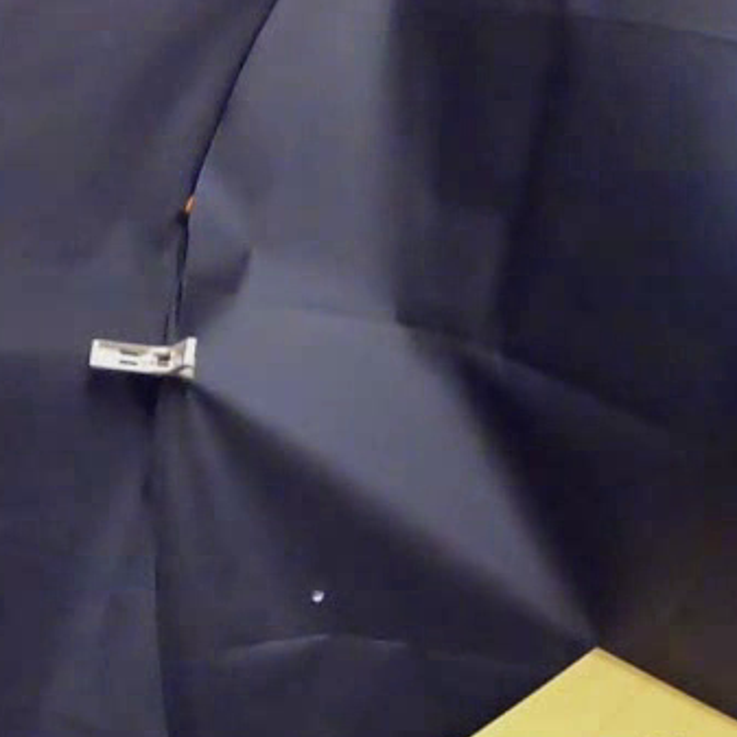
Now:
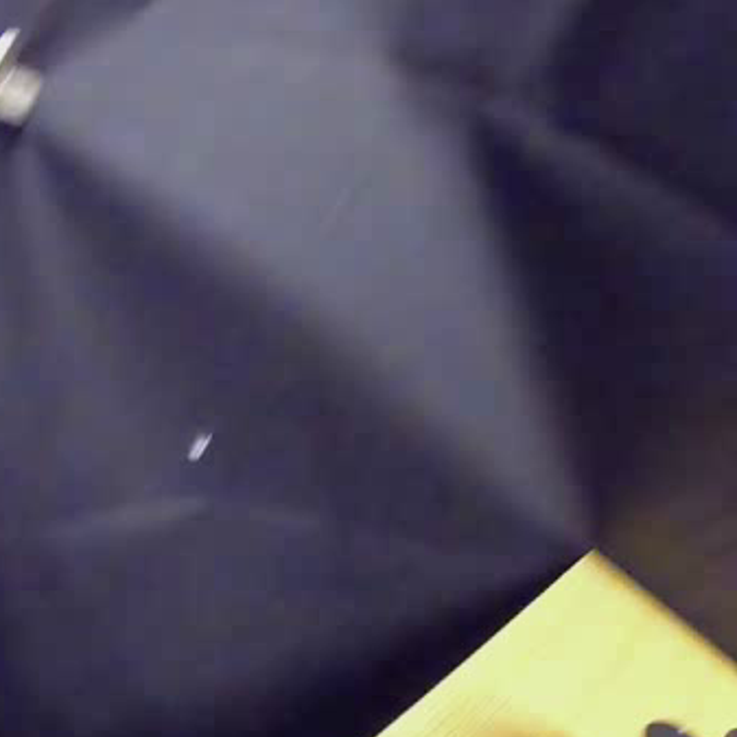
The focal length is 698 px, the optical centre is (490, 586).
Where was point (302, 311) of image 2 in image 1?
[372, 501]
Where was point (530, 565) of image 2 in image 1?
[551, 660]
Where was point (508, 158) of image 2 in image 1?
[482, 380]
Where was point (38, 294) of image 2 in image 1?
[215, 497]
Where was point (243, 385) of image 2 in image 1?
[342, 552]
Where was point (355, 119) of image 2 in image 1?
[382, 380]
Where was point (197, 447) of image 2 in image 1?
[317, 596]
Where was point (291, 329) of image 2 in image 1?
[367, 513]
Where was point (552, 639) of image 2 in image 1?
[570, 703]
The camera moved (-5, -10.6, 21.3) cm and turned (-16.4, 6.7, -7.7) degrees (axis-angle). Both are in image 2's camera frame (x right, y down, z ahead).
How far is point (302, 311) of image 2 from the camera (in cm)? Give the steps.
Same point in image 1: (372, 501)
Lens distortion: too large to triangulate
Depth ~ 34.8 cm
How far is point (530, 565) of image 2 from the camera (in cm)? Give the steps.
Same point in image 1: (551, 660)
Lens distortion: too large to triangulate
Depth ~ 56.4 cm
